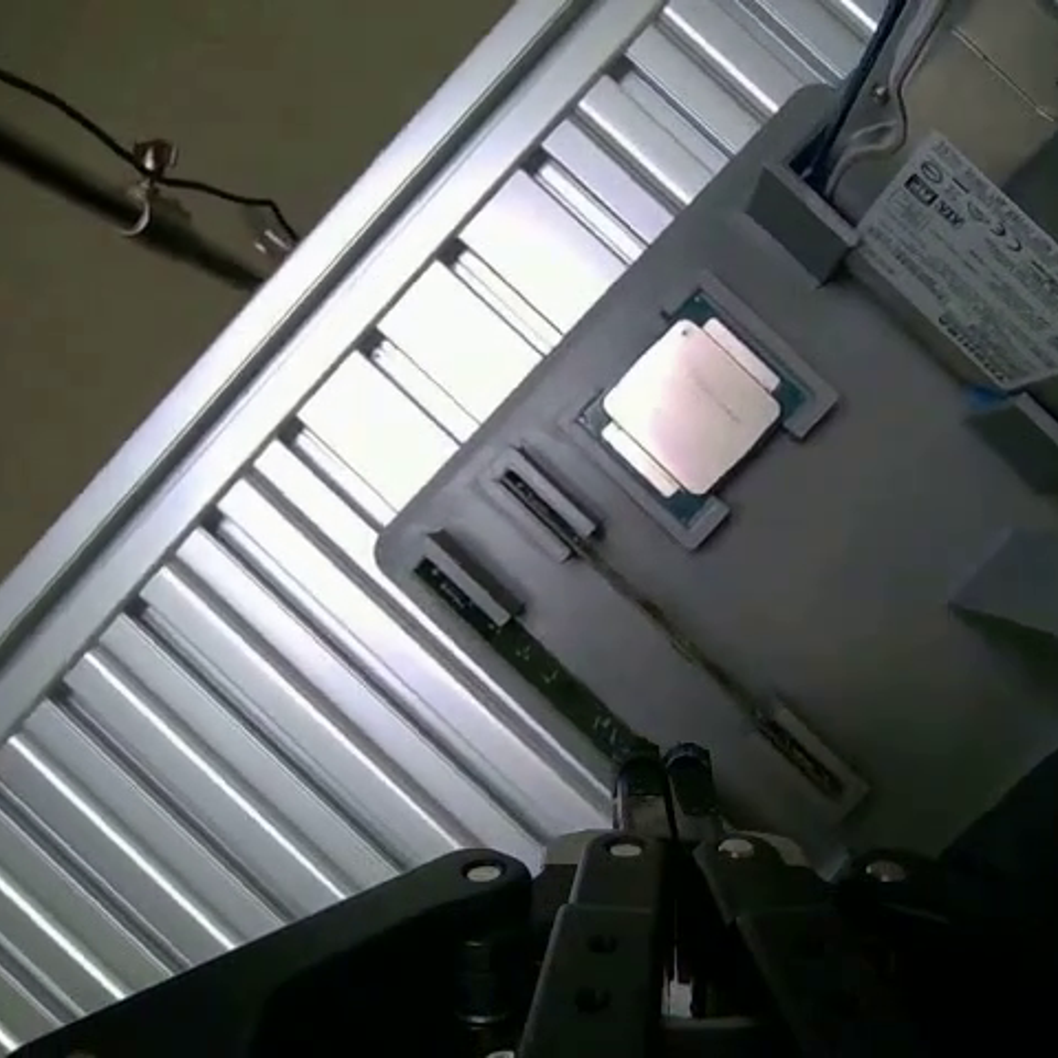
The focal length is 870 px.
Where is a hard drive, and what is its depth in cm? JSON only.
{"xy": [1015, 243], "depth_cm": 17.9}
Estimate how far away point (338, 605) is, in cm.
28.3
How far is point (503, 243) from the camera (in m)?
0.277
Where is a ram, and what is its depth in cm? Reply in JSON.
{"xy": [576, 697], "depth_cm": 26.3}
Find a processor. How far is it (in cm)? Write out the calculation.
Location: (693, 411)
Edges: (632, 468), (740, 360)
Apparent size = sqrt((740 - 632)^2 + (468 - 360)^2) = 153 px
Actual size: about 4.4 cm
Depth = focal length * actual size / apparent size = 870 * 4.4 / 153 = 25.0 cm
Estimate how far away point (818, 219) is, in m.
0.230
